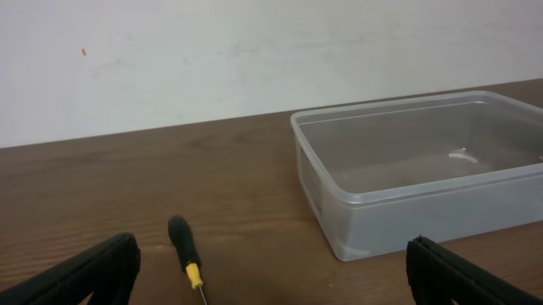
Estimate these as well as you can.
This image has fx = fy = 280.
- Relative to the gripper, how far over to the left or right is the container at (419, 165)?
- right by 0.223 metres
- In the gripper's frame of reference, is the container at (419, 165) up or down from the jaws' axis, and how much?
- down by 0.130 metres
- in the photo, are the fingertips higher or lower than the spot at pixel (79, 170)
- lower
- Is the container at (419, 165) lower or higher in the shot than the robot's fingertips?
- higher
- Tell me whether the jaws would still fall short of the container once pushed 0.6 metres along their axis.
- no
